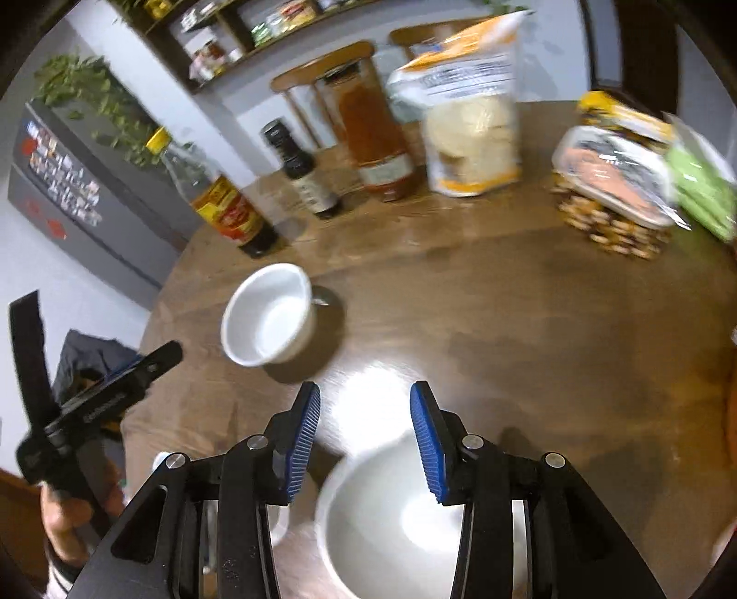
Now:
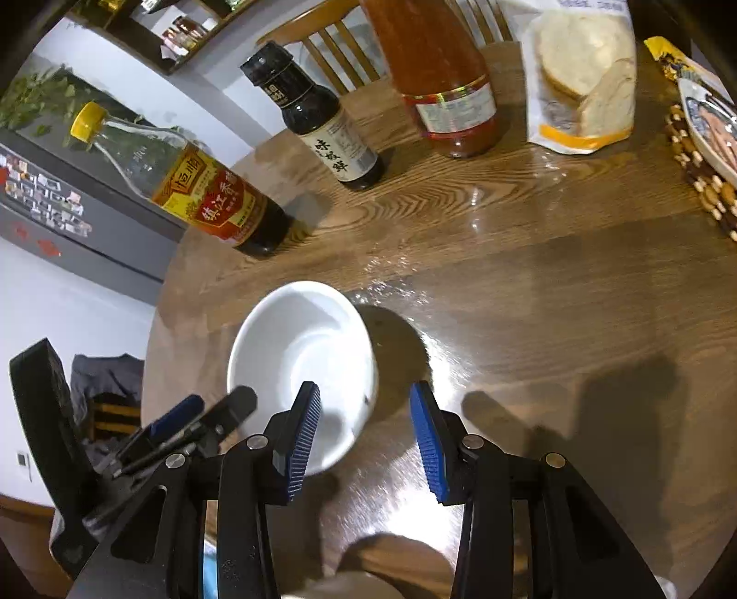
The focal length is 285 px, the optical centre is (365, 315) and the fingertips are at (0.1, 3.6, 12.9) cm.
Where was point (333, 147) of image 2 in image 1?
[310, 190]
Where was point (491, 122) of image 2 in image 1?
[408, 178]
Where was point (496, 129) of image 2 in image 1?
[413, 181]
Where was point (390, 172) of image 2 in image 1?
[345, 208]
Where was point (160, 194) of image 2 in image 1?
[198, 201]
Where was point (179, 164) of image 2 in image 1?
[215, 185]
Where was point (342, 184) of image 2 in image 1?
[314, 214]
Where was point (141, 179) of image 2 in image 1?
[188, 189]
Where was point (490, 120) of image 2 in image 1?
[407, 177]
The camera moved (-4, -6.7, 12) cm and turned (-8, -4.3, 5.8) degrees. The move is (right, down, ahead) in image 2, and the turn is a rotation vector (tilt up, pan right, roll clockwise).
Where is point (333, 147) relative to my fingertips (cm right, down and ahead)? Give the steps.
Match in image 1: (310, 190)
Lens distortion: too large to triangulate
Depth ≈ 19.0 cm
Right of the camera ≈ -2.5 cm
Down from the camera ≈ -12.8 cm
Offset = (right, down, depth) − fingertips = (-2.5, -12.8, 19.0) − (0.1, 3.6, 12.9) = (-2.6, -16.4, 6.1) cm
Between the fingers? no
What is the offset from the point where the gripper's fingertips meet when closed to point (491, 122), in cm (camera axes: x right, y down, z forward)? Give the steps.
Match in image 1: (408, 178)
Lens distortion: too large to triangulate
Depth ≈ 16.1 cm
Right of the camera ≈ 9.4 cm
Down from the camera ≈ -14.3 cm
Offset = (right, down, depth) − fingertips = (9.4, -14.3, 16.1) − (0.1, 3.6, 12.9) = (9.3, -17.9, 3.2) cm
Between the fingers? no
